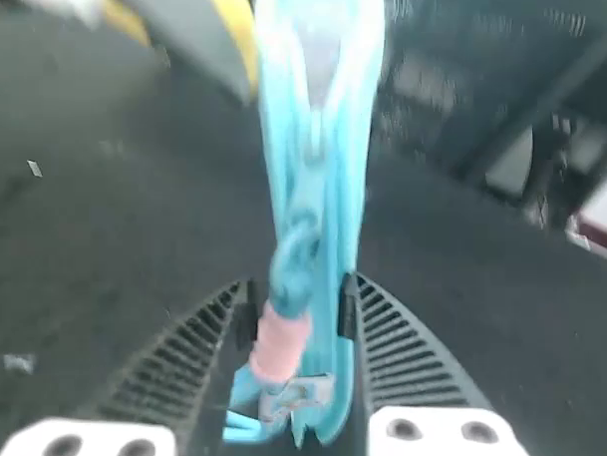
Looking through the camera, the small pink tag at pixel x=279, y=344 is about 5.4in away.
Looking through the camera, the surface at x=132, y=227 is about 12.7in away.
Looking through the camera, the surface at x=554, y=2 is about 13.4in away.
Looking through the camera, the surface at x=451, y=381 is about 3.5in away.
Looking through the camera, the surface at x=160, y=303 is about 11.1in away.
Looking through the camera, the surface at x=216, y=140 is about 16.1in away.
